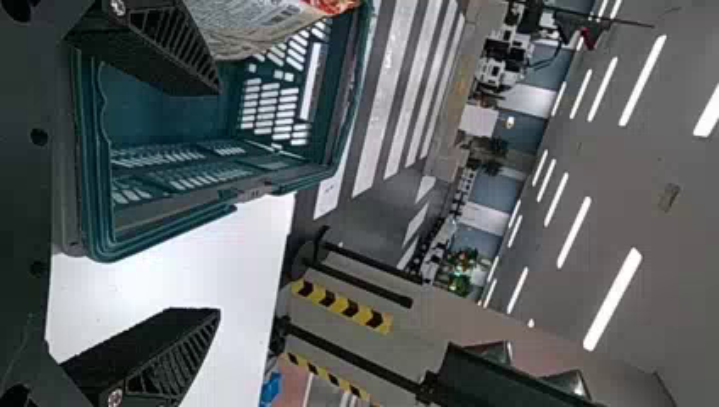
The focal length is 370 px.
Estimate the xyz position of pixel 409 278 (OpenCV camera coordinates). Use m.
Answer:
(0.398, 0.618, 2.942)

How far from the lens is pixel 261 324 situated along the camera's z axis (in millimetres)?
762

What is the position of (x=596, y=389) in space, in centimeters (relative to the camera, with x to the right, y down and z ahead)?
(156.3, 124.2, 240.9)

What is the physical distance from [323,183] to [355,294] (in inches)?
34.63

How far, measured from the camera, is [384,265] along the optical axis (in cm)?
295.3

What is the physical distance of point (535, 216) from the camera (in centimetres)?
981.8

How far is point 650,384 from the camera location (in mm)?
2576

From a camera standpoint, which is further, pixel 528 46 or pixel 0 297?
pixel 528 46

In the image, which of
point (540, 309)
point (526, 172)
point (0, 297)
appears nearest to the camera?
point (0, 297)

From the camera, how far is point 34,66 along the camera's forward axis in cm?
13.9

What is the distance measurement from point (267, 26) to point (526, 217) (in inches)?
471.50

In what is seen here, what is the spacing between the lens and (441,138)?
6.813m

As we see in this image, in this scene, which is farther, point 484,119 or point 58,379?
point 484,119

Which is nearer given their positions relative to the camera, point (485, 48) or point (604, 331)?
point (604, 331)

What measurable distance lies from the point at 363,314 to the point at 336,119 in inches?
92.88

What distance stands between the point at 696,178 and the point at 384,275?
278.3 centimetres

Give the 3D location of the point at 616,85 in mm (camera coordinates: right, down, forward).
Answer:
(4582, -2078, 6505)

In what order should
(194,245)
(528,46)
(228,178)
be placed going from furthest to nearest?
1. (528,46)
2. (194,245)
3. (228,178)

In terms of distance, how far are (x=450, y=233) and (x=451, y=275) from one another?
1.989m

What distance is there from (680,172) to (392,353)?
313.4cm

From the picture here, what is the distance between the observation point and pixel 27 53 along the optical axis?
0.139 meters

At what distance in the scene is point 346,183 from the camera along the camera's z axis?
323.8 centimetres

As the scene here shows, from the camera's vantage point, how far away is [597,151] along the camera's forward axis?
627.9cm
